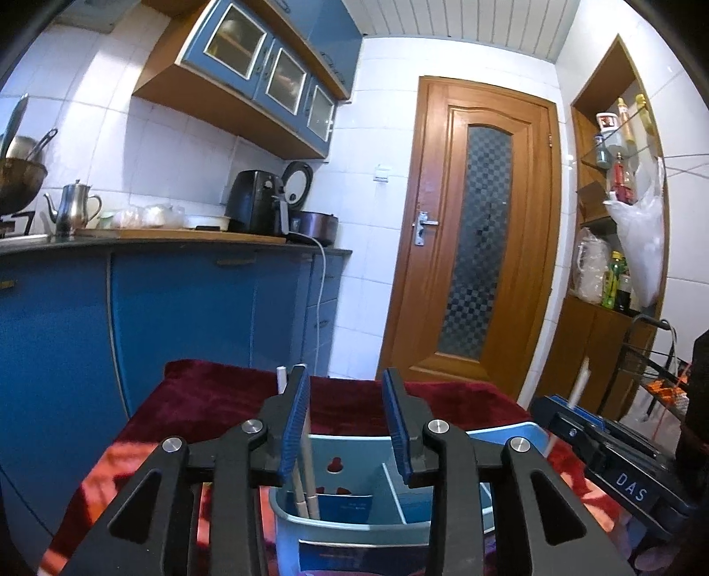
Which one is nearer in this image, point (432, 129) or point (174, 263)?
point (174, 263)

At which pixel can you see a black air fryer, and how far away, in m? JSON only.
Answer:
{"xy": [257, 208], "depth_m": 1.000}

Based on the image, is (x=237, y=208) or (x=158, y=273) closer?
(x=158, y=273)

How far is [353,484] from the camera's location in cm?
15.0

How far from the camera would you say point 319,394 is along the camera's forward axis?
0.381 meters

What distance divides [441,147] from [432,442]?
1.523 metres

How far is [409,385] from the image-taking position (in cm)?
44.2

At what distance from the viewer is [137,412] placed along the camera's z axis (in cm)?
23.4

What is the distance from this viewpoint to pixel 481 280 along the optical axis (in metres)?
1.292

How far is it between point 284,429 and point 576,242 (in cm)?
145.9

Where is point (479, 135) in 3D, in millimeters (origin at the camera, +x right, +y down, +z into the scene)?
(709, -910, 1157)

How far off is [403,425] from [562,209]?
5.241 feet

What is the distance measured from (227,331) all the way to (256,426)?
0.720 m

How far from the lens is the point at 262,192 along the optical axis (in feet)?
3.280

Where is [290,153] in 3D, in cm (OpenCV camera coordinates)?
(-33.3, -86.0, 137.9)

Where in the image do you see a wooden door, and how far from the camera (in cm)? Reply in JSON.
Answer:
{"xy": [479, 239], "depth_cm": 126.3}

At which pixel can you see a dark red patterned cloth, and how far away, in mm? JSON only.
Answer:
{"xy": [212, 398], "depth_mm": 312}

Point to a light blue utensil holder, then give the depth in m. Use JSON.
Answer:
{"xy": [354, 519], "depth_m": 0.151}

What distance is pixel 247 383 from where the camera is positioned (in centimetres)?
37.1

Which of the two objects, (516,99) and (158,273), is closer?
(158,273)

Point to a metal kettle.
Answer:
(73, 208)

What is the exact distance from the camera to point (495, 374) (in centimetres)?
132.2
